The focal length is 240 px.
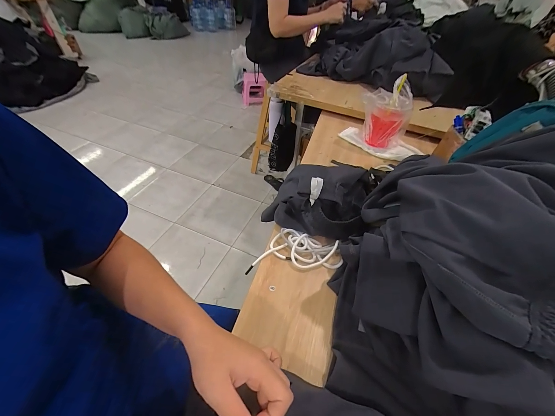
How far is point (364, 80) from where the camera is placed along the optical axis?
1.065 meters

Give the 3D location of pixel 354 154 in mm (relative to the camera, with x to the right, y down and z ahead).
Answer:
(245, -171, 759)

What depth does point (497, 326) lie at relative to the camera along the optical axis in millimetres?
238

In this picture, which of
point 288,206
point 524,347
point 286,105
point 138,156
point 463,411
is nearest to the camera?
point 524,347

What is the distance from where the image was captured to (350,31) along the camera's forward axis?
1.118m

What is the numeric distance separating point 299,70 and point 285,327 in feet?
3.670

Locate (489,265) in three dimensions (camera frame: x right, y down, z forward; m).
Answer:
(0.229, 0.063, 0.259)

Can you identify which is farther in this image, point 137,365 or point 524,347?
point 137,365

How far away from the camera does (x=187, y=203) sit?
5.205ft

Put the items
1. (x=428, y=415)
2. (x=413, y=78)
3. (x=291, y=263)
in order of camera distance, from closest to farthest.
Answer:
(x=428, y=415) → (x=291, y=263) → (x=413, y=78)

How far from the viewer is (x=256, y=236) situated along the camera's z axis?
4.641ft

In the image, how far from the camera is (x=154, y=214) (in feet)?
4.955

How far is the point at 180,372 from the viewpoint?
1.183ft

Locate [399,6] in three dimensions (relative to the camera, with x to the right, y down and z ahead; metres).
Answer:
(1.056, -1.741, 2.066)

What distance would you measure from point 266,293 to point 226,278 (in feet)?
2.849

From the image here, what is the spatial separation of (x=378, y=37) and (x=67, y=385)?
1355 mm

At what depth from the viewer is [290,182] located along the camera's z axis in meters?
0.638

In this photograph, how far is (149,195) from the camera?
64.45 inches

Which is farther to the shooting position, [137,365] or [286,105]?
[286,105]

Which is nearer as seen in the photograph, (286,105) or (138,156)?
(286,105)

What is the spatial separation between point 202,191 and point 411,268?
4.992 feet

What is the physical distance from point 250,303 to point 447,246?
0.309 m

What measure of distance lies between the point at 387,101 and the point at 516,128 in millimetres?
351
